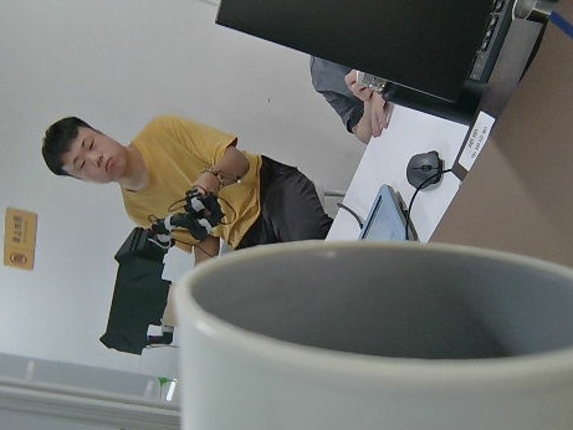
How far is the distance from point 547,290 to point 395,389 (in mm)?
65

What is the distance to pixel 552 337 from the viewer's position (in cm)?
12.1

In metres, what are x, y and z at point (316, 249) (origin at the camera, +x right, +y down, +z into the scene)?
(0.007, 0.008, 0.141)

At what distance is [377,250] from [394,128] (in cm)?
123.0

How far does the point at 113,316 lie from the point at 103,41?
4.585ft

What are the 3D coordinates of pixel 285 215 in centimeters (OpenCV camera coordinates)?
(-0.3, 0.3, 194.2)

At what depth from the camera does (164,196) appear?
215.0 centimetres

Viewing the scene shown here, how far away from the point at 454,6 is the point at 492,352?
0.644m

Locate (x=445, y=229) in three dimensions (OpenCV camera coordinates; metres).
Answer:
(0.212, 0.019, 0.755)

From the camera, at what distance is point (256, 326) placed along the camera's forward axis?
137mm

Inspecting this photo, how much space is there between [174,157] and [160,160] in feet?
0.170

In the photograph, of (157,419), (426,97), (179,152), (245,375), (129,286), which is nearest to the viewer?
(245,375)

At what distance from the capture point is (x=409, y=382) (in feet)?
0.240

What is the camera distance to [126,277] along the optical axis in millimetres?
1615

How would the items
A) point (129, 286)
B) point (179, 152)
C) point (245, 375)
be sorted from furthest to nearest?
point (179, 152), point (129, 286), point (245, 375)

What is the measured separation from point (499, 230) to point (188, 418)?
1.943 ft

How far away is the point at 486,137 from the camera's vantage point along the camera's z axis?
772 mm

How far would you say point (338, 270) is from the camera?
0.467 ft

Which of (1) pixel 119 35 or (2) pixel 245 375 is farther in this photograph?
(1) pixel 119 35

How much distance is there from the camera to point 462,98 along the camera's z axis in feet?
2.833

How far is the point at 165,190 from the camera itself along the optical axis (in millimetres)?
2140

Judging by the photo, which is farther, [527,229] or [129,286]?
[129,286]

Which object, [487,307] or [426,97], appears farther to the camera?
[426,97]
